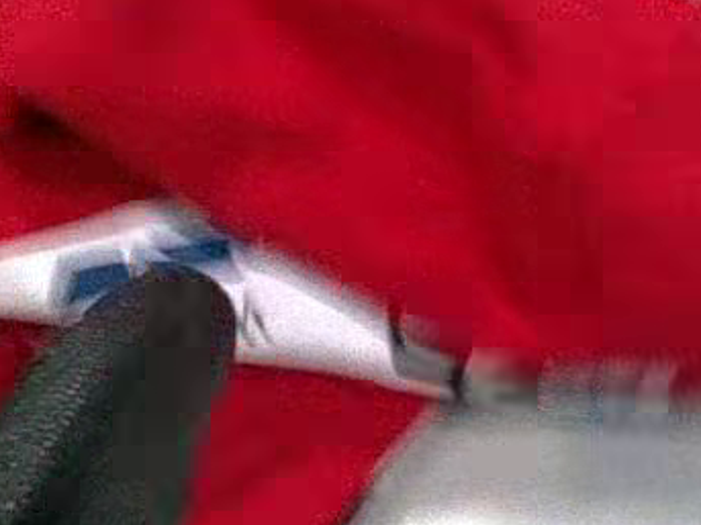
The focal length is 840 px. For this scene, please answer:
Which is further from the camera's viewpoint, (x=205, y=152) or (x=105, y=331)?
(x=205, y=152)

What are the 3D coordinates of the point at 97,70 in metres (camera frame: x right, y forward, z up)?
(-0.054, 0.183, 0.041)

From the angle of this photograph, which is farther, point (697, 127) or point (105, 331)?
point (697, 127)

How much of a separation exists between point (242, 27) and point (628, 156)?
0.09 m

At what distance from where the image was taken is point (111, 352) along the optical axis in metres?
0.07

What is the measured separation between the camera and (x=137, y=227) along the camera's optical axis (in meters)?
0.19

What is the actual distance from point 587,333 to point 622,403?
22 mm

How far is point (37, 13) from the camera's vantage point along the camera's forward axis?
0.19 m

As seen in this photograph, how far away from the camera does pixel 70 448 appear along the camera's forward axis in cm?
6.5

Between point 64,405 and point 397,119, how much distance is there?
0.417 ft

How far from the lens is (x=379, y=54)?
0.603ft

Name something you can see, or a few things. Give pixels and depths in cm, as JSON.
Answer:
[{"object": "red fabric", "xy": [428, 107], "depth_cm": 18.0}]

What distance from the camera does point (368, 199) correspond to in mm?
180

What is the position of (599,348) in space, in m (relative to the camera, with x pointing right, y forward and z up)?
(0.049, 0.162, -0.017)

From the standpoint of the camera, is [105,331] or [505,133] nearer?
[105,331]

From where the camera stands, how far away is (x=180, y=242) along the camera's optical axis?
0.19 meters

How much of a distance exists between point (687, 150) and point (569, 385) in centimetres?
5.3

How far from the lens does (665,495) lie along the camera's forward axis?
0.538 ft
